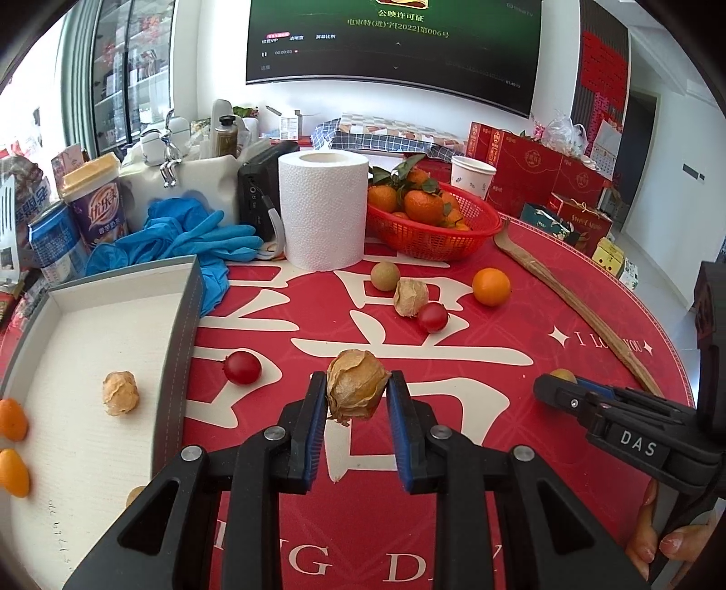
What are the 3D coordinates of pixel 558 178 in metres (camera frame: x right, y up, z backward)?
(1.111, 0.722, -1.103)

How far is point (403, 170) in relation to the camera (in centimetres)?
26.4

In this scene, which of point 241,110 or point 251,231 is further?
point 241,110

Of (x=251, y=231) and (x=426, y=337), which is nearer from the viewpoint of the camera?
(x=426, y=337)

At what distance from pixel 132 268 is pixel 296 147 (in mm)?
259

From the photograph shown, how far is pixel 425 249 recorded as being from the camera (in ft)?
0.854

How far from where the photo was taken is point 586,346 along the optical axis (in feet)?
0.673

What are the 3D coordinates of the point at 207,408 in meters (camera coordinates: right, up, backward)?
(-0.091, -0.061, -0.146)

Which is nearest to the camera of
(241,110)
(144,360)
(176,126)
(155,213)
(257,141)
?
(144,360)

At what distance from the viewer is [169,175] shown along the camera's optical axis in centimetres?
21.4

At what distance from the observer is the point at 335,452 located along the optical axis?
137 millimetres

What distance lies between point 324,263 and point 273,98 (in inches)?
72.43

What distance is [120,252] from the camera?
22.3 centimetres

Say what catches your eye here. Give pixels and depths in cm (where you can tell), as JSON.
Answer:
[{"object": "papery husked groundcherry", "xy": [356, 390], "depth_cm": 10.5}, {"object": "husked fruit", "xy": [119, 393]}, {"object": "red mat", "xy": [499, 386], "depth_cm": 17.4}]

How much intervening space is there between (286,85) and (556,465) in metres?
2.043

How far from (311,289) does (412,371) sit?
11.0cm

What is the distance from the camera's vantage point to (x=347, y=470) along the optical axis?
0.130 meters

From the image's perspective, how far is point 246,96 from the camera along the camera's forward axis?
4.448 feet
